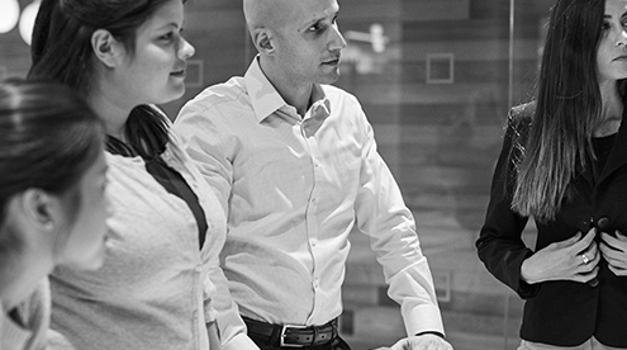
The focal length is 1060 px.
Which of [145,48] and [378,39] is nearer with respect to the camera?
[145,48]

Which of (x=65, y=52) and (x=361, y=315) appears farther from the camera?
(x=361, y=315)

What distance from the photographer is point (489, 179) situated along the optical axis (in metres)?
5.26

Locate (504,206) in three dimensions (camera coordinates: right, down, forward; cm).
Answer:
(55, 9, 307)

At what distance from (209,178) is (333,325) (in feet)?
1.94

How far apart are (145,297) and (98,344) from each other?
12cm

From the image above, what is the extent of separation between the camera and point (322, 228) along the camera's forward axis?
307 cm

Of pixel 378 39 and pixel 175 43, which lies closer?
pixel 175 43

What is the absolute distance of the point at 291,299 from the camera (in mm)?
2988

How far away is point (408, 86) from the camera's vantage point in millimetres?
5456

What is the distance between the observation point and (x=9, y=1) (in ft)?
17.6

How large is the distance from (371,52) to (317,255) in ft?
8.76

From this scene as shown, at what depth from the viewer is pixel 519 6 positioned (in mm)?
5173

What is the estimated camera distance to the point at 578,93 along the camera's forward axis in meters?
2.93

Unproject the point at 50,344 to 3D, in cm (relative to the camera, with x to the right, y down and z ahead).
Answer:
(-49, 32, 198)

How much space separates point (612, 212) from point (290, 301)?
0.92m

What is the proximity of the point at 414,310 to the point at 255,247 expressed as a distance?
0.50 meters

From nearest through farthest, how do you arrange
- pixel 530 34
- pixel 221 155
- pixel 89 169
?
pixel 89 169 → pixel 221 155 → pixel 530 34

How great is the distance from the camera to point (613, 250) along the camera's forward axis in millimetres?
2787

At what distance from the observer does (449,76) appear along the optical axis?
17.5ft

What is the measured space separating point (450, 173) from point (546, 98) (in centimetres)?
235

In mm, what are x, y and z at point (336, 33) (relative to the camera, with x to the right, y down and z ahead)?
(68, -421, 3161)

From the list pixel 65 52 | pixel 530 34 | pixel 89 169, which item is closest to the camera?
pixel 89 169
